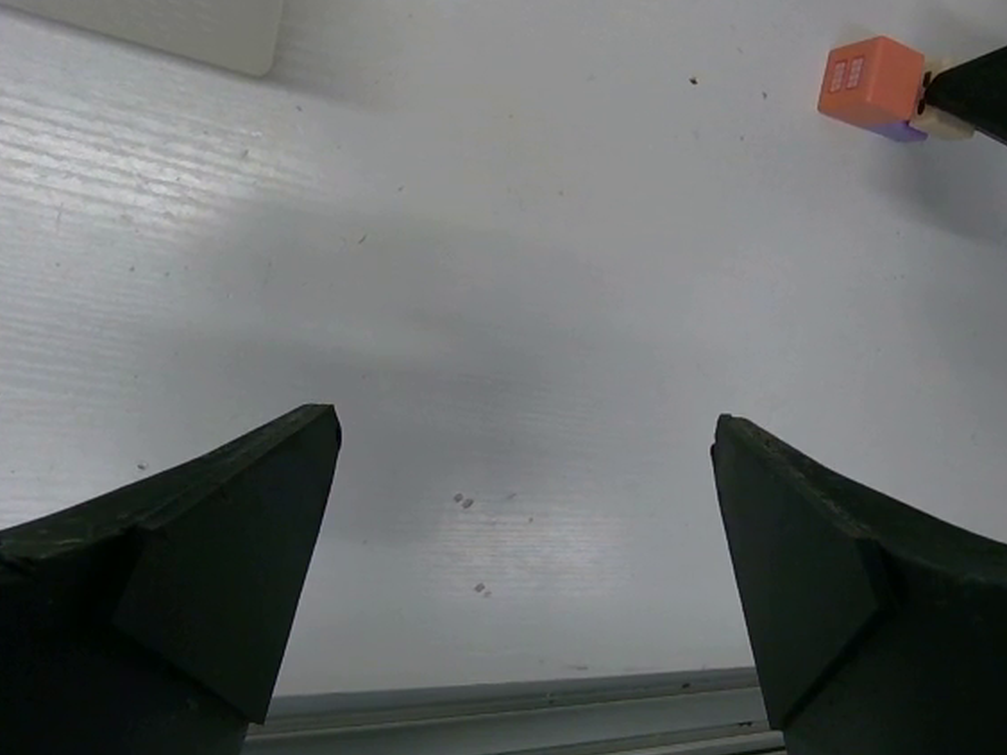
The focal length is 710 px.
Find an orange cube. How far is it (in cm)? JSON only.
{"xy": [873, 81], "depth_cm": 30.2}
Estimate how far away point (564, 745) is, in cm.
32.8
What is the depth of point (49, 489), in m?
0.23
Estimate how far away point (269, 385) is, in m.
0.25
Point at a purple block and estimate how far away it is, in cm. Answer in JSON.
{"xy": [896, 131], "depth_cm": 33.7}
